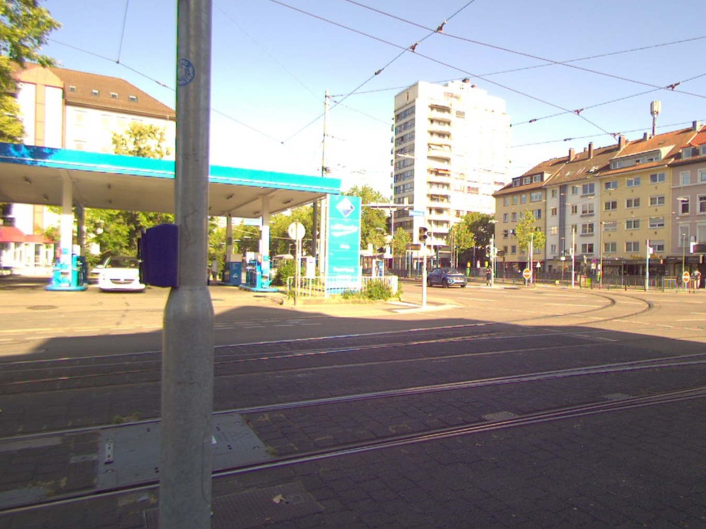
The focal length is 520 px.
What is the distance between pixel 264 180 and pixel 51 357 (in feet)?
53.1

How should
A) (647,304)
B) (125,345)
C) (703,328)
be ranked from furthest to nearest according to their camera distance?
(647,304)
(703,328)
(125,345)

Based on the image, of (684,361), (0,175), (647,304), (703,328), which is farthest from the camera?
(0,175)

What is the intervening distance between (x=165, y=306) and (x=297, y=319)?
5046mm

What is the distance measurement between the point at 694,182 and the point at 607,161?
43.9 feet

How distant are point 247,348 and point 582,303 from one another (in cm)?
1414

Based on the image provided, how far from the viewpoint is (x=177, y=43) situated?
1626mm

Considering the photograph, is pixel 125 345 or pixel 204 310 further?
pixel 204 310

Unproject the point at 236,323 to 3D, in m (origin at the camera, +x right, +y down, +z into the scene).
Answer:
(-2.67, 1.33, 12.39)

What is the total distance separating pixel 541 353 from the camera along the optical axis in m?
7.57

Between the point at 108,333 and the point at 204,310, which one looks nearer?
the point at 108,333

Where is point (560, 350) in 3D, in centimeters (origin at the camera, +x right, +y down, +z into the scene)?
(328, 131, 783)

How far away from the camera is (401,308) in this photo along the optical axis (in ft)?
55.6

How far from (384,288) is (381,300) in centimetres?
119

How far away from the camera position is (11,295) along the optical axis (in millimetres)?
17835

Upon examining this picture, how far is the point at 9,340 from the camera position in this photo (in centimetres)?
990

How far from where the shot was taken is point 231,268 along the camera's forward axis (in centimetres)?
3262

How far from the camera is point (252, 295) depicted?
20.6 m

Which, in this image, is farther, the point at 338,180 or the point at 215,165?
the point at 338,180

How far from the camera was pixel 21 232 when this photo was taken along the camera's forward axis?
49164mm

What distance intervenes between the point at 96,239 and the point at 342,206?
34752 mm

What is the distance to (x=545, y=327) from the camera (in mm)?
10748

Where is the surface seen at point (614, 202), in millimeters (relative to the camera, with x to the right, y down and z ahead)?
(35408, -8137, 66433)
